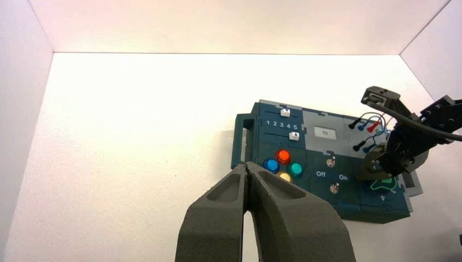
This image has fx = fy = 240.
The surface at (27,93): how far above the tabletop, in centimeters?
5.4 centimeters
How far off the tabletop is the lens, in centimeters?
48.0 centimeters
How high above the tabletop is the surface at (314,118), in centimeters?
8.6 centimeters
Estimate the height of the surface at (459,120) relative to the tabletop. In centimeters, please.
27.5 centimeters
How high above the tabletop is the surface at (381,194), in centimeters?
8.8 centimeters
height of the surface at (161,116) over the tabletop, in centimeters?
0.0 centimeters
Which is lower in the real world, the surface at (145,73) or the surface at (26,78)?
the surface at (145,73)
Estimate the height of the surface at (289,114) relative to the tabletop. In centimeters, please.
8.7 centimeters
